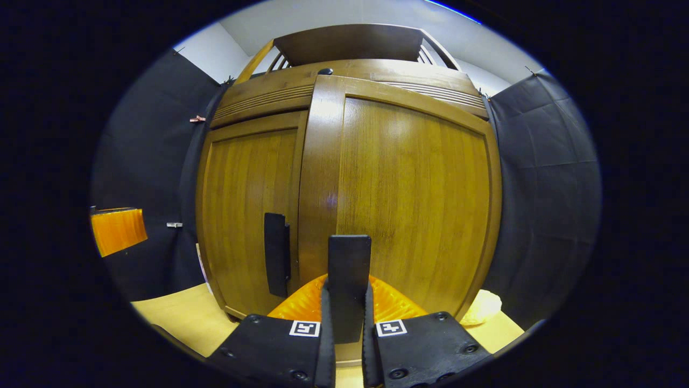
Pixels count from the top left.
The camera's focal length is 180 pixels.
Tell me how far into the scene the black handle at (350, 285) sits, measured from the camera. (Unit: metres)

About 0.109 m

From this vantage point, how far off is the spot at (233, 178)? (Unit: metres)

About 0.253 m

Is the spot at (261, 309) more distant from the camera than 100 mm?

Yes

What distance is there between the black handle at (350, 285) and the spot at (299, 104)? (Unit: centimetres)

About 29.1 cm

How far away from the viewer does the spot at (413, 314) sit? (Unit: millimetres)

About 72 mm

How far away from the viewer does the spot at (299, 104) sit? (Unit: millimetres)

About 240 mm

